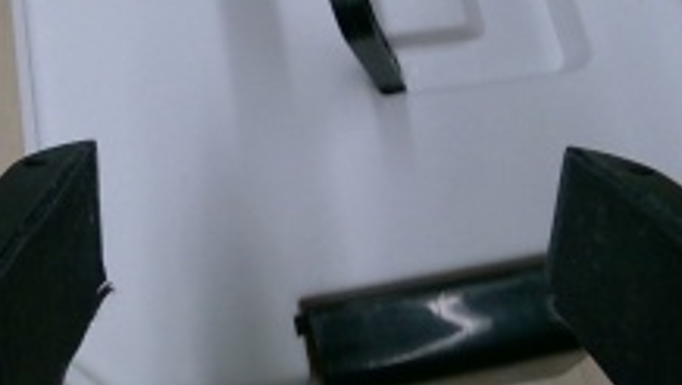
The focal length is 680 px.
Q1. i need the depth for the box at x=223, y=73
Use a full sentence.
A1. Along the camera's viewing axis, the box at x=223, y=73 is 160 mm out.

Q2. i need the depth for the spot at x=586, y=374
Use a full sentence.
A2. Along the camera's viewing axis, the spot at x=586, y=374 is 322 mm out.

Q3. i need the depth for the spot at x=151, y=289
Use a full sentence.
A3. Along the camera's viewing axis, the spot at x=151, y=289 is 146 mm out.

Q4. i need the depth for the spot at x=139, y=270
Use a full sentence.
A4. Along the camera's viewing axis, the spot at x=139, y=270 is 147 mm out.

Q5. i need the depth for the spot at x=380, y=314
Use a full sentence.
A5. Along the camera's viewing axis, the spot at x=380, y=314 is 154 mm out.

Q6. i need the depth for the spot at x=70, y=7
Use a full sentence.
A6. Along the camera's viewing axis, the spot at x=70, y=7 is 155 mm out.

